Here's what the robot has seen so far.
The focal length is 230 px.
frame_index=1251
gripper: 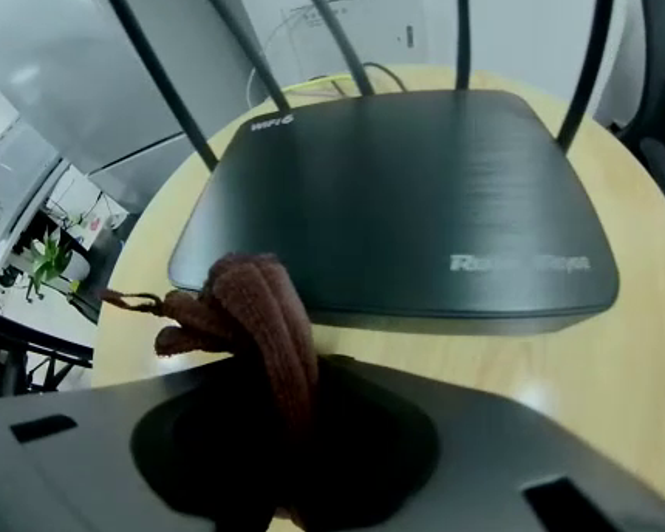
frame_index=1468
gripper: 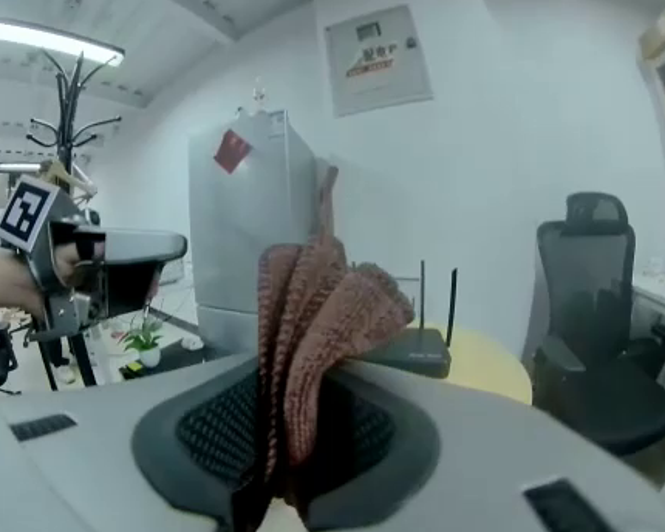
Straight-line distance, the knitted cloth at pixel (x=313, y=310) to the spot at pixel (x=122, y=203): 3.645 meters.
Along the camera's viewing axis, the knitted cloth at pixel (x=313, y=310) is 0.096 meters out.
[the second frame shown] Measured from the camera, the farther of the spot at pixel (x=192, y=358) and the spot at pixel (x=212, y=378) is the spot at pixel (x=192, y=358).
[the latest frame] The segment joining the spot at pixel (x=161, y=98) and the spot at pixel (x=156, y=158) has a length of 0.733 meters.
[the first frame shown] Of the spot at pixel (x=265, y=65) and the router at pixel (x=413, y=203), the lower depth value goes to the router at pixel (x=413, y=203).
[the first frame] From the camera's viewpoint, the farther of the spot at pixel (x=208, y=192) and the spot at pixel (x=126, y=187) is the spot at pixel (x=126, y=187).
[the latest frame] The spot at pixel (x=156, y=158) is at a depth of 1.873 meters.
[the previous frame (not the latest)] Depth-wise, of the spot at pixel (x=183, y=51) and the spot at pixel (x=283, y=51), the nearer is the spot at pixel (x=183, y=51).
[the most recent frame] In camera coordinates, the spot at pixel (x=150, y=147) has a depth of 1.889 meters.
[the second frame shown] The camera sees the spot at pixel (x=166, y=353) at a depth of 0.887 meters.
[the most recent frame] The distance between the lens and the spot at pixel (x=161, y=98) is 1.732 meters.
